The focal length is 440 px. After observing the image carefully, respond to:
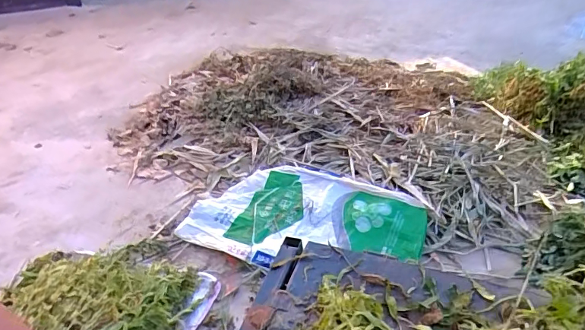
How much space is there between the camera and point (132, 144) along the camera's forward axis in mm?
2290

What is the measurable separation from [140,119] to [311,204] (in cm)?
120.5

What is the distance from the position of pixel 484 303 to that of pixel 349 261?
0.266 meters

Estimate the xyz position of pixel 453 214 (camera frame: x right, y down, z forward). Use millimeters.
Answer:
(653, 201, 1774)

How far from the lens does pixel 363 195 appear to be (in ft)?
5.923

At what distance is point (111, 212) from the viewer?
191.3 cm

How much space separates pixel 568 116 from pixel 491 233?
103.0 cm

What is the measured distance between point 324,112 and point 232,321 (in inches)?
55.16

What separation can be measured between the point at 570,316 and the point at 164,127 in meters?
2.060

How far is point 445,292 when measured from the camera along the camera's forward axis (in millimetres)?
846

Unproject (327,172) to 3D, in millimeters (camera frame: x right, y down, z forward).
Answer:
(154, 36, 1957)

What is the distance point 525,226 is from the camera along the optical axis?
1761 millimetres

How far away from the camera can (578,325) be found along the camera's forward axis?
2.127 feet

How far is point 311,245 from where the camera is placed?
0.961m

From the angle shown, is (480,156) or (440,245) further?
(480,156)

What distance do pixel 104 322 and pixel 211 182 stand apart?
92.2 cm

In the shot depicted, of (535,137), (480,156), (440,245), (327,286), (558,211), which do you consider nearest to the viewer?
(327,286)

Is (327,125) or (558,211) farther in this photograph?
(327,125)

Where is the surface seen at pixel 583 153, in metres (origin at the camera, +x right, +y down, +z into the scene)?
(1.369, -0.052, 2.060)

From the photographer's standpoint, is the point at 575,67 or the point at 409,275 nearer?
the point at 409,275

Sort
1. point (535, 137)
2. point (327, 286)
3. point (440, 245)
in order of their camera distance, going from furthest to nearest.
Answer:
point (535, 137) → point (440, 245) → point (327, 286)

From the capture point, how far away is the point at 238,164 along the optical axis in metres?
2.075

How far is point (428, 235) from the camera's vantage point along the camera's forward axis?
5.692 feet
